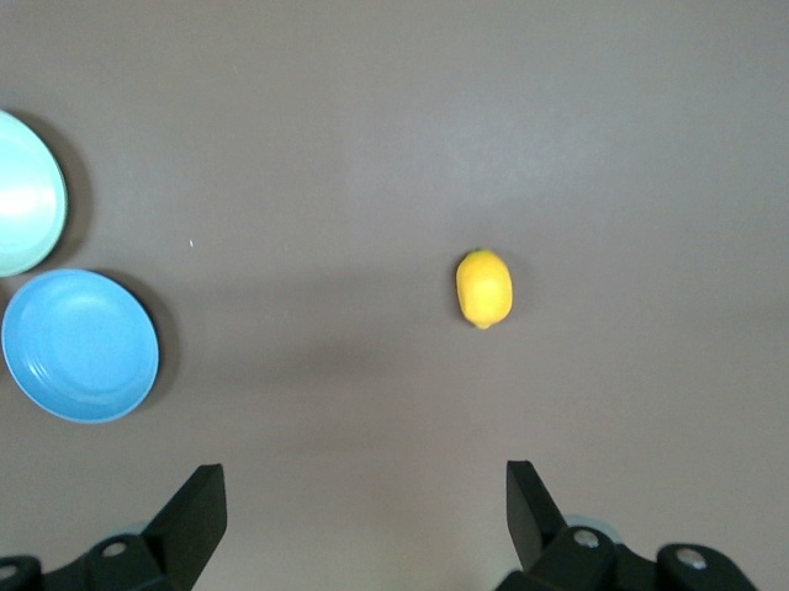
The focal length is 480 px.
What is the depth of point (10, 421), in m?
0.647
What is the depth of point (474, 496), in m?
0.636
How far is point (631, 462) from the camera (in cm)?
61.6
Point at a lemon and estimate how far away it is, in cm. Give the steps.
Pixel: (483, 273)
Opposite edges: (479, 250), (490, 326)
Apparent span = √((490 − 479)² + (326 − 250)²) = 77 px
Real span ≈ 8.7 cm
Distance = focal length × real span ÷ apparent span = 480 × 8.7 ÷ 77 = 54.2 cm
